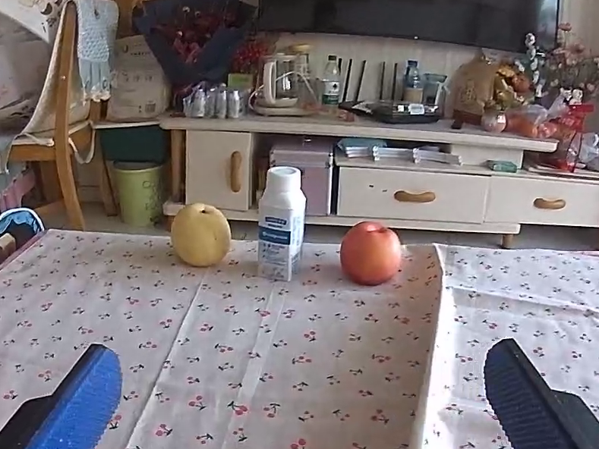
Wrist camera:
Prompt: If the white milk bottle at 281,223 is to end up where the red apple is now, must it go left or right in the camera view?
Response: Right

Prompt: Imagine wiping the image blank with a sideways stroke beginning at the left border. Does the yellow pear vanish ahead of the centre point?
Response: Yes

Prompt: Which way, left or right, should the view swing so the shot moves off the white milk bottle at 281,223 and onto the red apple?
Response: Right

